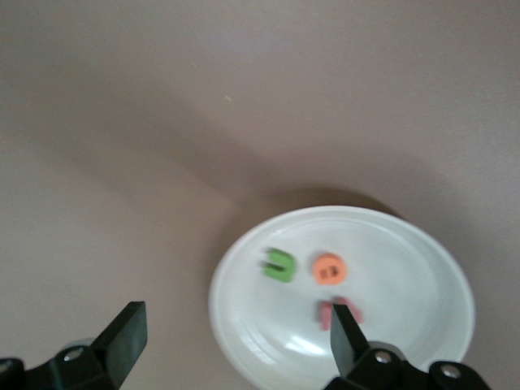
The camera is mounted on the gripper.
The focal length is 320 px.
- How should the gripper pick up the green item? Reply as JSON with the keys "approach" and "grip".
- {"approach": "come down slowly from above, keeping clear of the rim", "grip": "close gently on two opposite sides"}
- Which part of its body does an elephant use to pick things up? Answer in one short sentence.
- An elephant uses its trunk to pick things up.
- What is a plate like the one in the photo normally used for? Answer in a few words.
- Serving or holding food.
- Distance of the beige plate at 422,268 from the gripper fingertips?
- 14.8 cm
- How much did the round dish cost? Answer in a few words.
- Can't tell from the photo.
